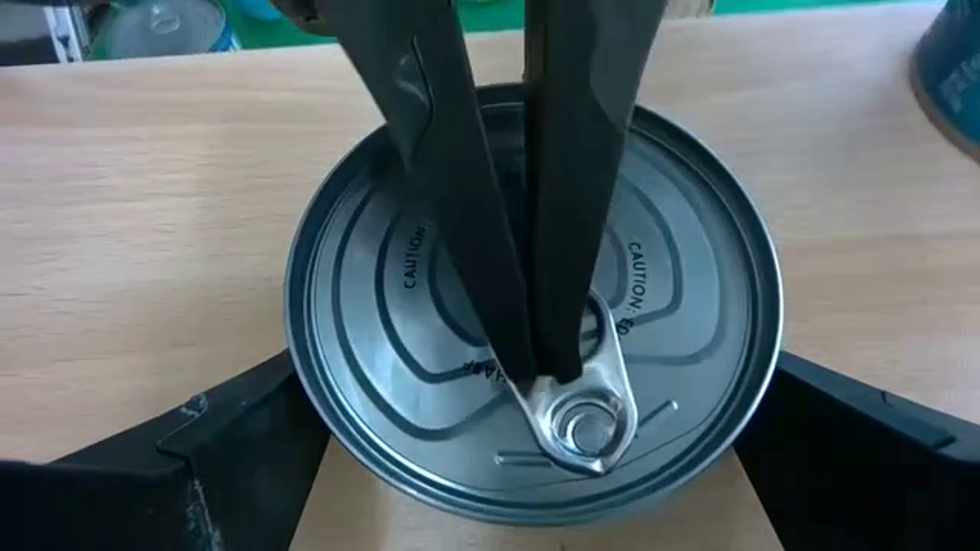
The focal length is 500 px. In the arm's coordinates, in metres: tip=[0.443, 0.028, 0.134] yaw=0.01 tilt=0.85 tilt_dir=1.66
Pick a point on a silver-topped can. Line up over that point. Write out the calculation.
Silver-topped can: at (444, 334)
Spot straight below the gripper: (537, 361)
Offset right in the picture ≈ -0.016 m
Offset up in the picture ≈ -0.002 m
Picture right, in the arm's axes = (cos(yaw), sin(yaw)) = (cos(0.01), sin(0.01)) = (1.000, 0.010)
Picture up, in the arm's axes = (-sin(yaw), cos(yaw)) = (-0.010, 1.000)
Move = offset right × picture right + offset up × picture up = -0.016 × (1.000, 0.010) + (-0.002) × (-0.010, 1.000) = (-0.016, -0.002) m
New position = tip + move = (0.443, 0.028) + (-0.016, -0.002) = (0.427, 0.026) m
Length of the move = √((-0.016)² + (-0.002)²) = 0.016 m
Already lined up (within 0.02 m)? 0.016 < 0.02, so yes
